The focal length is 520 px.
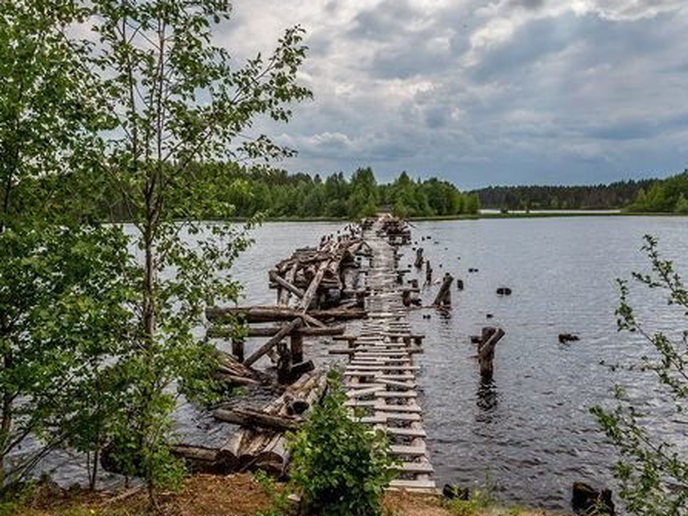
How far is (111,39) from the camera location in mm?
6167

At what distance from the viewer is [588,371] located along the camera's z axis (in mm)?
18532

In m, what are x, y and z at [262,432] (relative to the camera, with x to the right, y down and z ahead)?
(-1.59, 3.45, 10.04)

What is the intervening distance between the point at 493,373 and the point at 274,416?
35.5ft

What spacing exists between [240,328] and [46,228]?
8.02 ft

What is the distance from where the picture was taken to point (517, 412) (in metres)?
14.8

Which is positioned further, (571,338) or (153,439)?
(571,338)

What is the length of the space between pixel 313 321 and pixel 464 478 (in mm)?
9338

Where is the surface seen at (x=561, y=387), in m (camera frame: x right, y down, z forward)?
(7.40, 4.42, 16.91)

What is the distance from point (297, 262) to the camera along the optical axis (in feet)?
102

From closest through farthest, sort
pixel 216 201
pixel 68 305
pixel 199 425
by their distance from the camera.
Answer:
pixel 68 305 < pixel 216 201 < pixel 199 425

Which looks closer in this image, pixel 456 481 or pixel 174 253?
pixel 174 253

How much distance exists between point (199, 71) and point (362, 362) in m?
11.0

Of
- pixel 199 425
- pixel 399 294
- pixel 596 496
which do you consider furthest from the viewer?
pixel 399 294

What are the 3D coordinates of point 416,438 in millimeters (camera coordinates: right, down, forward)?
(1559, 3869, 10711)

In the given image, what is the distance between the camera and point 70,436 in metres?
6.15

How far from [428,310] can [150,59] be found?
2561 centimetres

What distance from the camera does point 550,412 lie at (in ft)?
48.4

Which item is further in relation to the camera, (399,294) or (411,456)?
(399,294)

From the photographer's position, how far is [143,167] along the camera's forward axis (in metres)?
6.15

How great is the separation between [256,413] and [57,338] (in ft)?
16.7

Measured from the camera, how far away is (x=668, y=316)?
90.6 ft

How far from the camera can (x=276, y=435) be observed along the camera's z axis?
9.87 meters
